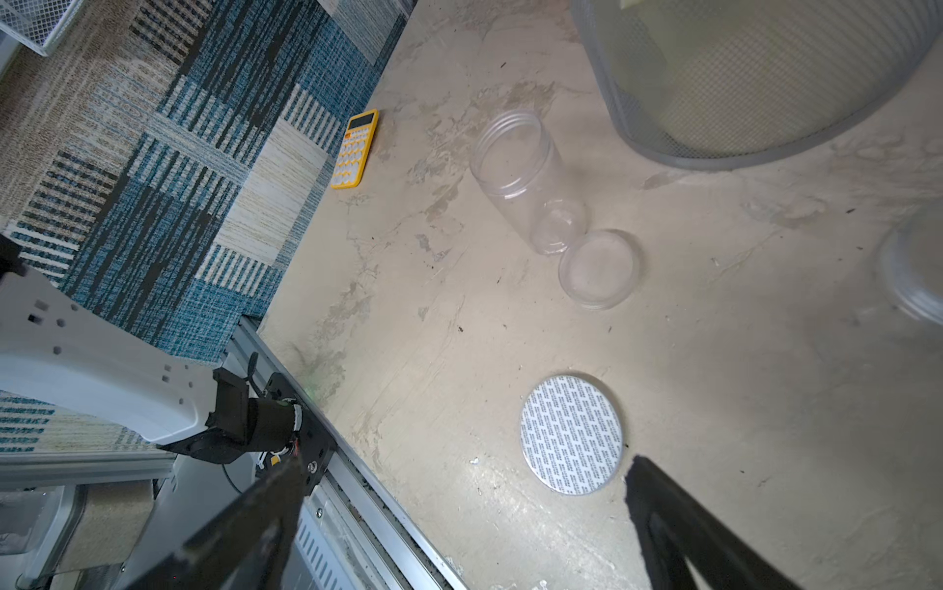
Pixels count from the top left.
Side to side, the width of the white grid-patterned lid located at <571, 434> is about 8.3 centimeters.
